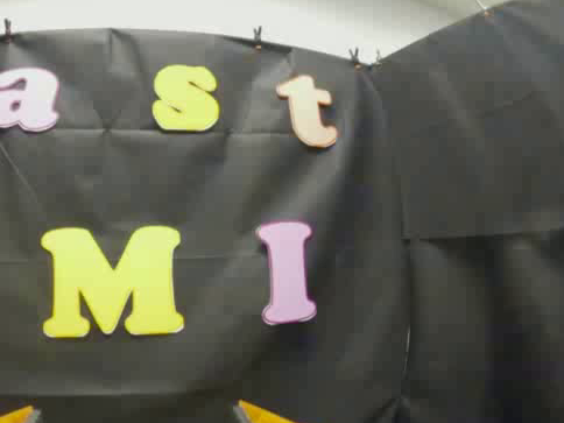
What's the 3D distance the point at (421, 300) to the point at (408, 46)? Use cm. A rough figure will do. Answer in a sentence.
The point at (421, 300) and the point at (408, 46) sit about 101 centimetres from each other.
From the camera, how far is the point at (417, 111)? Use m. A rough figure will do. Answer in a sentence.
Measured from the camera, the point at (417, 111) is 1.21 metres away.
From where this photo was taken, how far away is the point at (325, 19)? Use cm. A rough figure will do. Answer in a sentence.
The point at (325, 19) appears at a camera distance of 151 centimetres.
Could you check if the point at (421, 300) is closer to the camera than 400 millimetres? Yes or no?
No.
